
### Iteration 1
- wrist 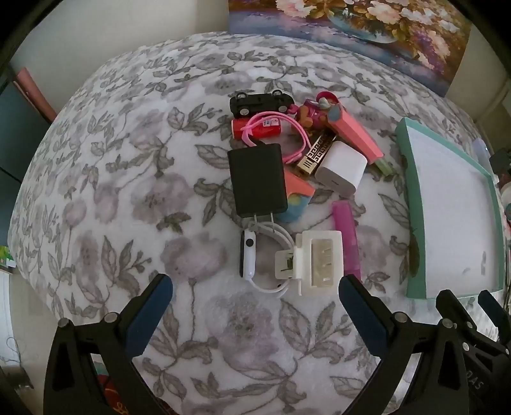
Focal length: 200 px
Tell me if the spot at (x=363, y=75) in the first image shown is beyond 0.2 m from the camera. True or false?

true

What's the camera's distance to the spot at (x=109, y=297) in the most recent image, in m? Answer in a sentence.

The spot at (x=109, y=297) in the most recent image lies at roughly 0.160 m from the camera.


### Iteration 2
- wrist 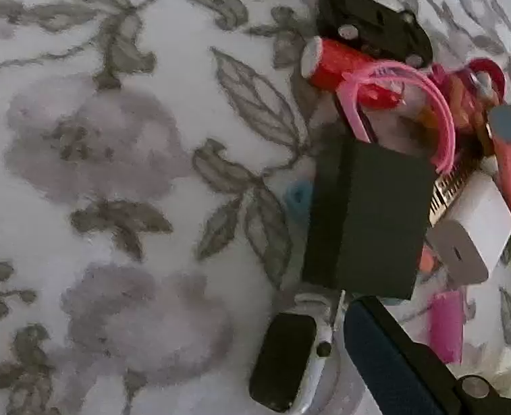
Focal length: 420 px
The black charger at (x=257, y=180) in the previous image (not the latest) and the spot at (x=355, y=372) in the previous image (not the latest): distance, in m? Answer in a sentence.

In the real scene, the black charger at (x=257, y=180) in the previous image (not the latest) and the spot at (x=355, y=372) in the previous image (not the latest) are separated by 0.206 m, point to point.

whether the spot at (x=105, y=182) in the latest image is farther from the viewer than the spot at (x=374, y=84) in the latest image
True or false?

false

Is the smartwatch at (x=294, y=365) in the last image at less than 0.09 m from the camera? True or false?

false

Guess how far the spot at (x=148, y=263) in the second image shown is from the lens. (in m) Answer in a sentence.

The image puts the spot at (x=148, y=263) in the second image shown at a depth of 0.155 m.

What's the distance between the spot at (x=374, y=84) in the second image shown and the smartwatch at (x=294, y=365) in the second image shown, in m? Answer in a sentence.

The segment joining the spot at (x=374, y=84) in the second image shown and the smartwatch at (x=294, y=365) in the second image shown has a length of 0.135 m.

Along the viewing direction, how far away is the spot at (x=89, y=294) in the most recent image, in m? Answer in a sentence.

The distance from the camera to the spot at (x=89, y=294) in the most recent image is 0.144 m.

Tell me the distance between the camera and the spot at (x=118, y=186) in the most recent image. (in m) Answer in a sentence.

Relative to the camera, the spot at (x=118, y=186) in the most recent image sits at a depth of 0.157 m.

